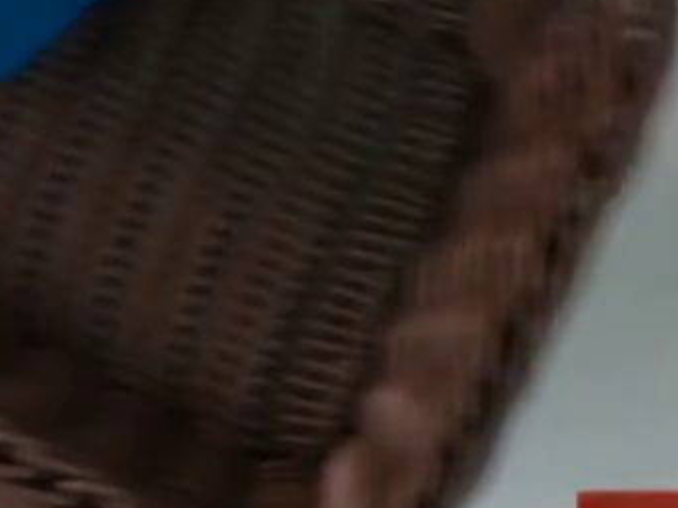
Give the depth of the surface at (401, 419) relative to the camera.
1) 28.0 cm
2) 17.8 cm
1)
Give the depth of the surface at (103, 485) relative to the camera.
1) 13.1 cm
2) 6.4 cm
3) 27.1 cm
3)
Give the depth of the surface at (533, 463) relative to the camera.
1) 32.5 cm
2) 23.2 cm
1)
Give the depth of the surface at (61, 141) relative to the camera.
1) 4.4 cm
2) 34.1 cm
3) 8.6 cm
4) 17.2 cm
2)
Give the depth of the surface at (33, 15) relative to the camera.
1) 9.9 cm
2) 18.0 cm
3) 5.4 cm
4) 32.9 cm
4)
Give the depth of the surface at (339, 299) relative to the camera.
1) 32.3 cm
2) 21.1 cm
1)
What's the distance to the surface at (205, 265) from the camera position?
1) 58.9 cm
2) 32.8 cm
2)
